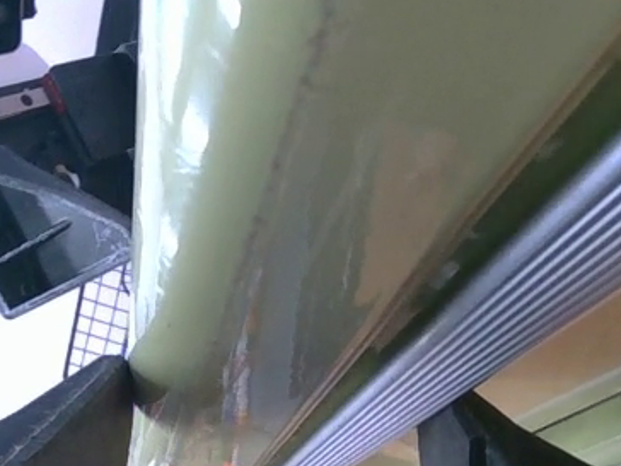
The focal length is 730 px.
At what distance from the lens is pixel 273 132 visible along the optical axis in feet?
0.221

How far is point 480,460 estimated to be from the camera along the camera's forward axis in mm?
92

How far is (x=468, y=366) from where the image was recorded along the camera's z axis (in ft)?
0.314

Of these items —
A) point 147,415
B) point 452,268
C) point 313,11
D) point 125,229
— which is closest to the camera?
point 313,11

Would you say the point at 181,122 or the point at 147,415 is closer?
the point at 181,122

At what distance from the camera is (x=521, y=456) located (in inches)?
3.55

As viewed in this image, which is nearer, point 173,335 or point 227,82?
point 227,82

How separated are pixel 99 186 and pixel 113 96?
47 millimetres

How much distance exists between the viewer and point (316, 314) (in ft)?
0.300

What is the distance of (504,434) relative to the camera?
0.322 ft

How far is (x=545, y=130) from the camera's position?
62mm

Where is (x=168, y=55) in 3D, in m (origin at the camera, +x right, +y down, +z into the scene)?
(-0.014, -0.017, 0.071)

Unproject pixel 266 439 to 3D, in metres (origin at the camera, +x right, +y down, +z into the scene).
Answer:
(-0.008, 0.039, 0.134)

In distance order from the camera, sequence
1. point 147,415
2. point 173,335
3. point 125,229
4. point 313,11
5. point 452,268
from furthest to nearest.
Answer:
point 125,229 > point 147,415 > point 173,335 > point 452,268 > point 313,11

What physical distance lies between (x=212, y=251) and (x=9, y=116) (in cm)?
29.7

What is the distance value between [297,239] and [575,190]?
2.9cm

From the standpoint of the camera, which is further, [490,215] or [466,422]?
[466,422]

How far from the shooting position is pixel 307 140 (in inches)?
2.64

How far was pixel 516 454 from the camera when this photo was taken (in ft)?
0.295

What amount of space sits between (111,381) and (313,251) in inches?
2.36

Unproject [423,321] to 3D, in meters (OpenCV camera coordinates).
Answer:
(0.014, 0.011, 0.091)

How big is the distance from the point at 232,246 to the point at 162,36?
0.080 ft
